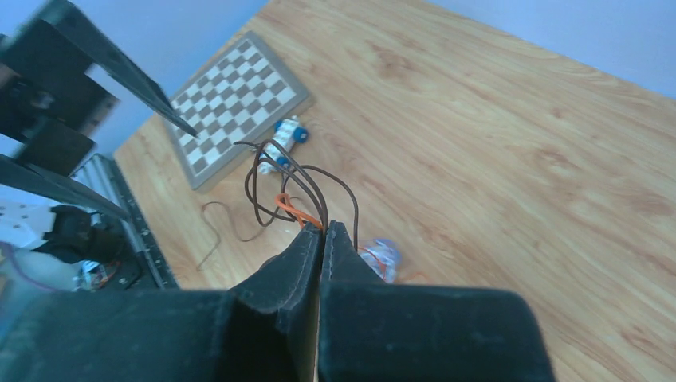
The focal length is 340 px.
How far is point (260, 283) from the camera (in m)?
0.079
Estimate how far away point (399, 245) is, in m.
0.492
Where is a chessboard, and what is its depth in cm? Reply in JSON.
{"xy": [245, 91], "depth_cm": 70.7}
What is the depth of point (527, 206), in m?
0.450
